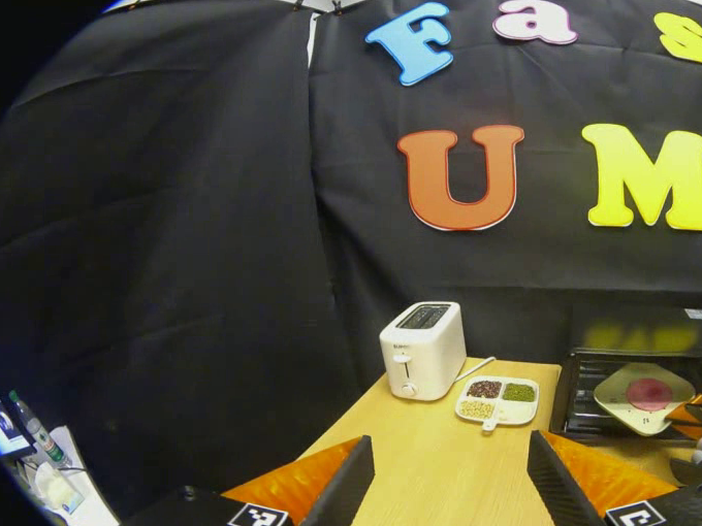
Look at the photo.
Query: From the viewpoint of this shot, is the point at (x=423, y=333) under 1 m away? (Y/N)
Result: Y
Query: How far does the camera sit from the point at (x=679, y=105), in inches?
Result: approximately 15.5 in
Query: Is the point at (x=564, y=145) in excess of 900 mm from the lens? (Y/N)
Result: N
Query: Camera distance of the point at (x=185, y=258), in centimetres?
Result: approximately 66.0 cm
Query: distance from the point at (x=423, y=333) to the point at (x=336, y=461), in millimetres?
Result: approximately 450 mm
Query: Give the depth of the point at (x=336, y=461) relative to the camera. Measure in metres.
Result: approximately 0.116 m
